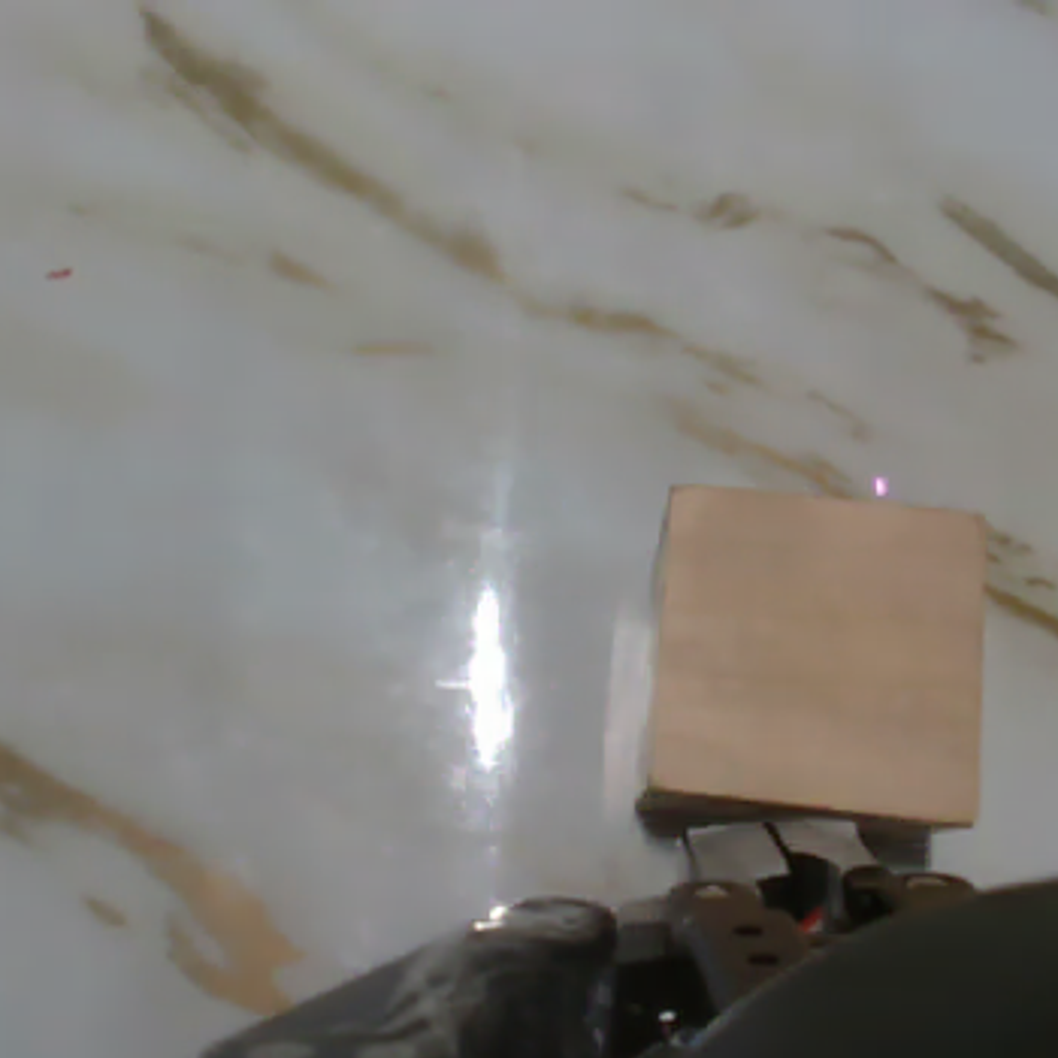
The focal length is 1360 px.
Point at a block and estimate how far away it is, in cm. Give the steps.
Position in the image: (820, 590)
Opposite edges: (652, 654), (982, 664)
Span in pixels = sqrt((982 - 652)^2 + (664 - 654)^2) = 330 px
Real span: about 5.1 cm
Depth = focal length * real span / span in pixels = 1360 * 5.1 / 330 = 21.0 cm
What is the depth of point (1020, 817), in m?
0.253
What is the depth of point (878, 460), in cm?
26.8
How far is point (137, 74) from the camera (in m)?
0.288
